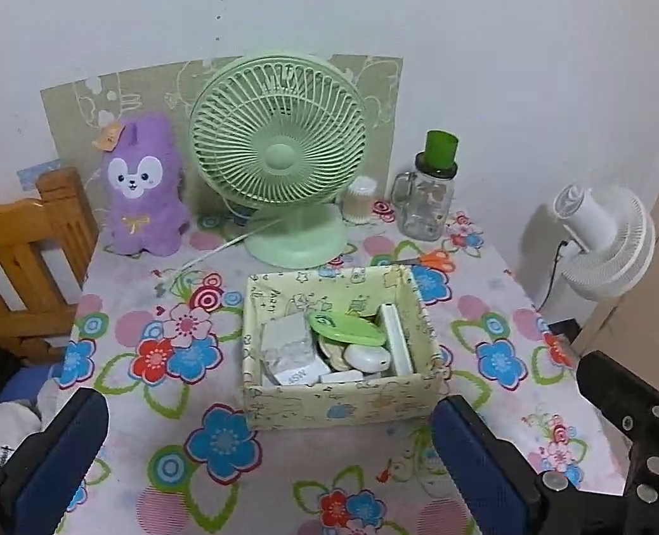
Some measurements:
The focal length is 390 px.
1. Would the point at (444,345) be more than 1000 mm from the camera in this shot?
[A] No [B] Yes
A
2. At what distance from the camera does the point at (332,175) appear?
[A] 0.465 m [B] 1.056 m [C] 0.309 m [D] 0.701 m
A
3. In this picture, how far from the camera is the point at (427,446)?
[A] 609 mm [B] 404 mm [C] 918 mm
B
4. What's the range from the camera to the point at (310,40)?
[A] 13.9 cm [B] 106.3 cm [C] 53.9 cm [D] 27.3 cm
C
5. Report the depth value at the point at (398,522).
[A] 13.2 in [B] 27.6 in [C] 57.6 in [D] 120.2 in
A
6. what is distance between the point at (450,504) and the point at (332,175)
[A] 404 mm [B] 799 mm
A
